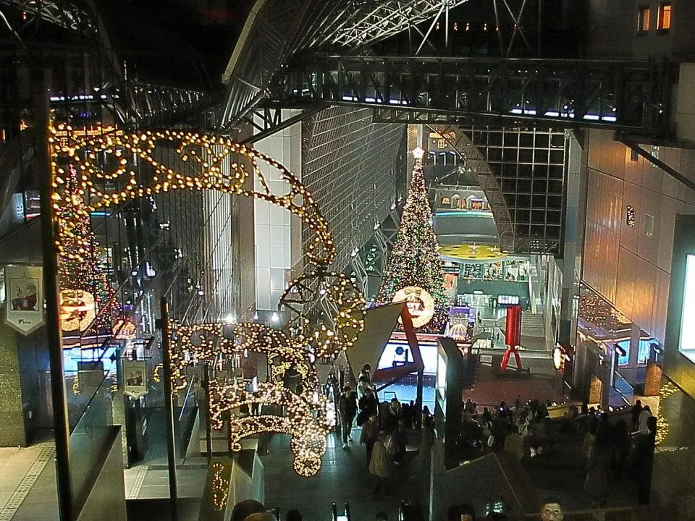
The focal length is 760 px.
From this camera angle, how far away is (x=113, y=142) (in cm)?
567

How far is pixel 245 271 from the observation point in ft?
81.3

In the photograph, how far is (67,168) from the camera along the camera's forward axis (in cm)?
714

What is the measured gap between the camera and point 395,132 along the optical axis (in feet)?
168

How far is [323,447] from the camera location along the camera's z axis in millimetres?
11797

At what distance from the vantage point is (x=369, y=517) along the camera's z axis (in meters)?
11.9

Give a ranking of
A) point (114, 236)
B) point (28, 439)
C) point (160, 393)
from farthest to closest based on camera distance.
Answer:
point (160, 393)
point (114, 236)
point (28, 439)

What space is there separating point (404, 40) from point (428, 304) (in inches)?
395

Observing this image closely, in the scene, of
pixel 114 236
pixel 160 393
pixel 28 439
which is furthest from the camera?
pixel 160 393

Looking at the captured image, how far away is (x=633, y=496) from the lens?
35.4 feet

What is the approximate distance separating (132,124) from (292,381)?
5.54m

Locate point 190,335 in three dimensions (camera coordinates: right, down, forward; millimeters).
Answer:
(-2122, 1014, 10273)

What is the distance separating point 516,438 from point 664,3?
978 cm

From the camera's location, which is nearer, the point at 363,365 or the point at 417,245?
the point at 363,365

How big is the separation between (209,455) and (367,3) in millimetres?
11058

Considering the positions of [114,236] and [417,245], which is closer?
[114,236]

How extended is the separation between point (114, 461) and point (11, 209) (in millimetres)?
3943

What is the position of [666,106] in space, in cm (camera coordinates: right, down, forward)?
(566, -273, 1346)

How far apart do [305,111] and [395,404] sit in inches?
420

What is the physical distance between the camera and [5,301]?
10.1 meters

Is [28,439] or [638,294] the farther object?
[638,294]

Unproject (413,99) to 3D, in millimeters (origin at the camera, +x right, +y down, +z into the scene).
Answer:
(1605, -3946, 18594)

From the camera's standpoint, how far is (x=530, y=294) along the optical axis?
134 feet
